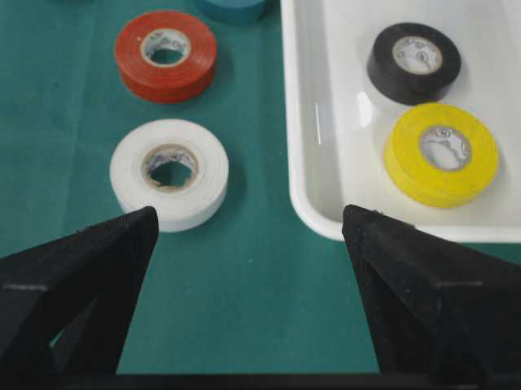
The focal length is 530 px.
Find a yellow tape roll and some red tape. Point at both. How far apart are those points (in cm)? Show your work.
Yellow tape roll: pixel (442, 156), depth ≈ 36.9 cm
Red tape: pixel (172, 30), depth ≈ 38.9 cm
Gap in the image plane ≈ 21.3 cm
Depth gap = 38.9 - 36.9 = 2.0 cm
Straight-line distance = √(gap in the image plane² + depth gap²) = √(21.3² + 2.0²) = 21.4 cm
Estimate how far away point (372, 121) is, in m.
0.389
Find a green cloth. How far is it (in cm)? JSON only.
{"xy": [247, 292], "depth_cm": 32.4}
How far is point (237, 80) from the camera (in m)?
0.397
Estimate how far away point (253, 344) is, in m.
0.310
